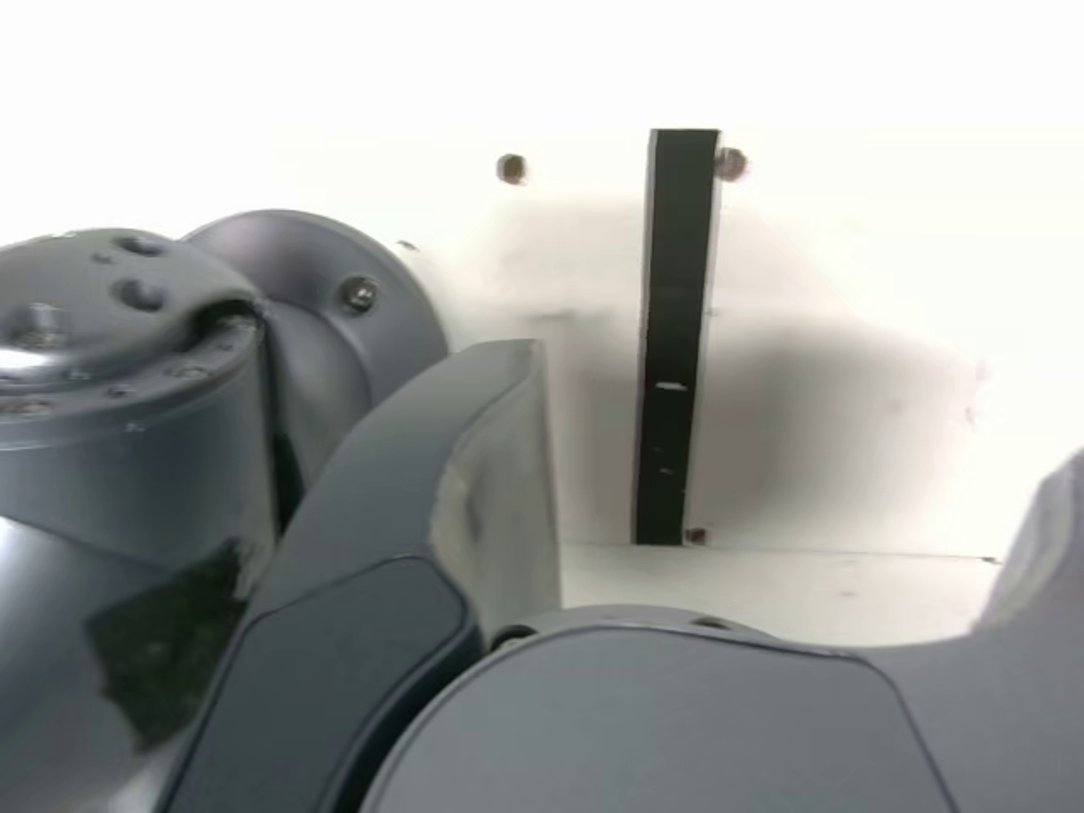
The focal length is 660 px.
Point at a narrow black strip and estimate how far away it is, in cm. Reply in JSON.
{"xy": [680, 341], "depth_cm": 21.8}
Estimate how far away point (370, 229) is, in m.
0.208
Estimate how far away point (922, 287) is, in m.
0.204
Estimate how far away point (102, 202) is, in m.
0.211
